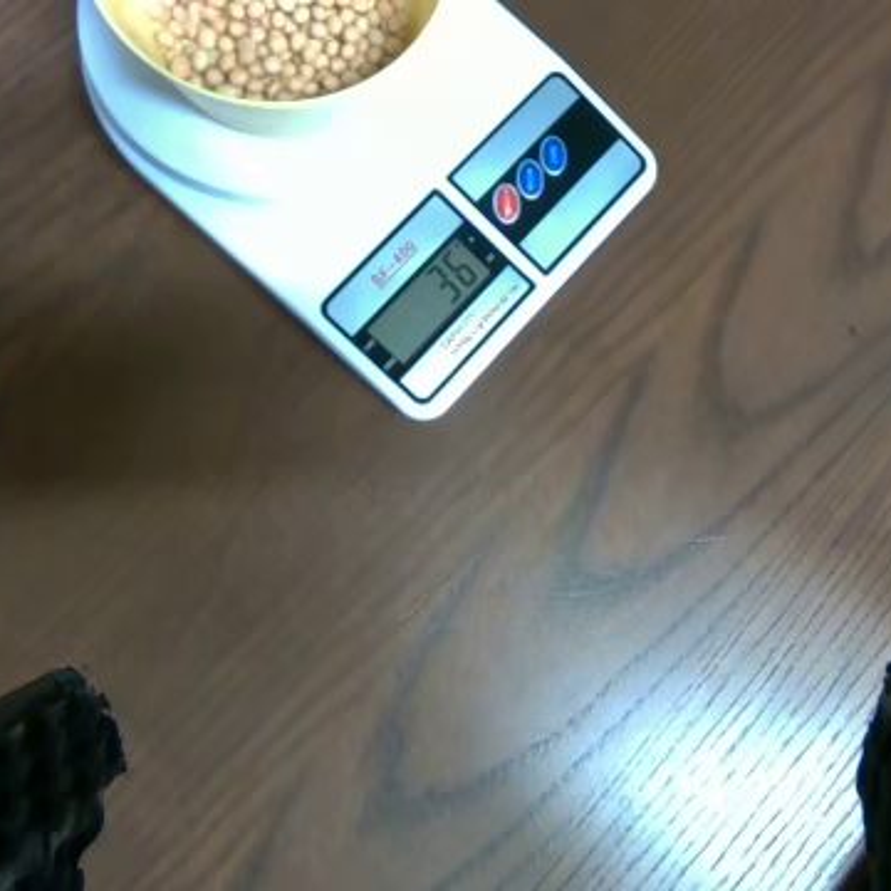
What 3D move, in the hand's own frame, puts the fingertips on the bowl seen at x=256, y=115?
left by 0.079 m, then up by 0.054 m, then forward by 0.215 m
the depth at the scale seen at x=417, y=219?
0.315 m
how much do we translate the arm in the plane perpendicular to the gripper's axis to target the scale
left by 0.031 m, then up by 0.013 m
